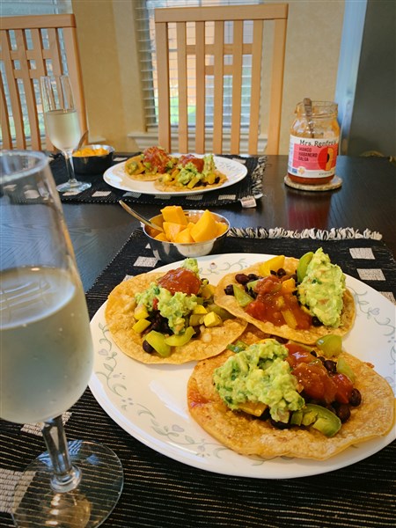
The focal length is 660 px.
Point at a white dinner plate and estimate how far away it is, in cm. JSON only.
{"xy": [149, 187], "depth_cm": 111.9}
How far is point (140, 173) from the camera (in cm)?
117.2
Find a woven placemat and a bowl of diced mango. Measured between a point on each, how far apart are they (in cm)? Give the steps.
Woven placemat: pixel (159, 200), depth ~ 107.6 cm
Bowl of diced mango: pixel (186, 233), depth ~ 87.7 cm
Difference in the image plane ~ 7.9 cm
Depth difference = 107.6 - 87.7 = 19.9 cm
Straight-line distance = sqrt(difference in the image plane**2 + depth difference**2) = sqrt(7.9**2 + 19.9**2) = 21.4 cm
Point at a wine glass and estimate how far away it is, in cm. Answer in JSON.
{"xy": [62, 124], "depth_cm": 111.4}
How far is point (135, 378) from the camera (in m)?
0.69
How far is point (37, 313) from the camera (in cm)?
55.4
